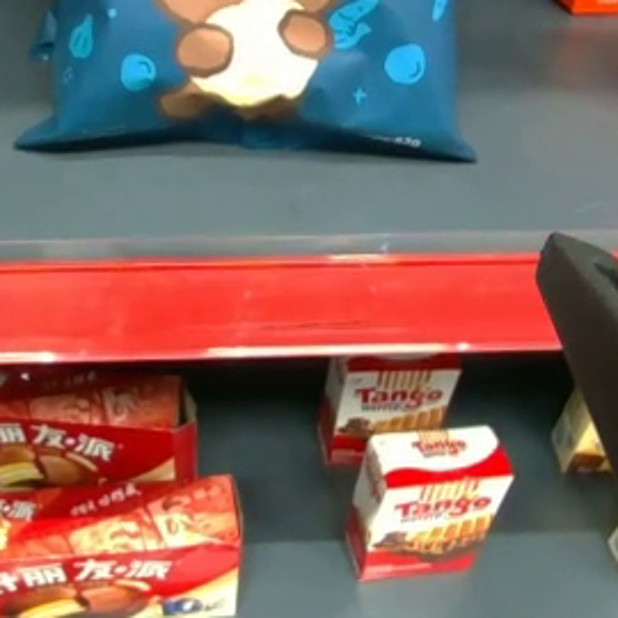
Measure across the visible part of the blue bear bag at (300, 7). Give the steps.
Actual size ≈ 17.2 cm
Edges: (57, 1), (451, 11)
Size in pixels = √((451 − 57)² + (11 − 1)²) = 394 px
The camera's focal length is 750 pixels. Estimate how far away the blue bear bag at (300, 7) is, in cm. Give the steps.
Depth = focal length × actual size / size in pixels = 750 × 17.2 / 394 = 32.7 cm
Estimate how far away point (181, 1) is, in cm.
29.6
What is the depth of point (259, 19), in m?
0.302
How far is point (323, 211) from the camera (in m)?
0.318
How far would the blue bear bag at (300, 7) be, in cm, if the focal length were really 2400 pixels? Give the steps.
Depth = focal length × actual size / size in pixels = 2400 × 17.2 / 394 = 104.8 cm
